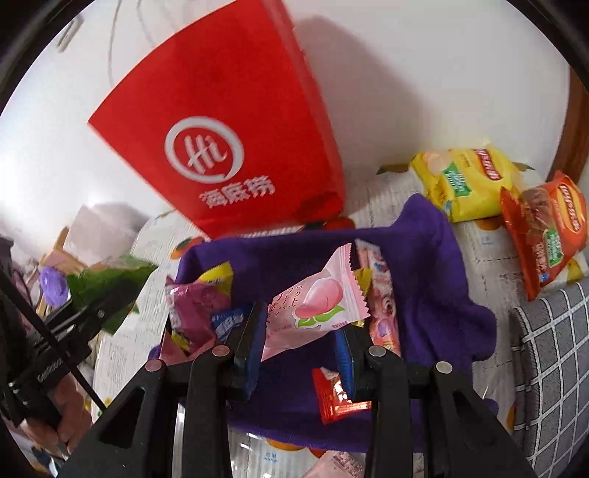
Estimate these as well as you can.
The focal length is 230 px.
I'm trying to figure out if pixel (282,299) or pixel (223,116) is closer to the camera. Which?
Pixel (282,299) is nearer.
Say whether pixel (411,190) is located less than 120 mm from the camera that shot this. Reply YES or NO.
NO
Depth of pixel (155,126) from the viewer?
160 mm from the camera.
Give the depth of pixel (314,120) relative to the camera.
Pixel (314,120) sits about 167 mm away.
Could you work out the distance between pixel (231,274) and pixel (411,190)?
262 mm
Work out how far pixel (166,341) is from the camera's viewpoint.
The depth is 199 mm.
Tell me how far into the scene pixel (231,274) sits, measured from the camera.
Looks like 243 mm.
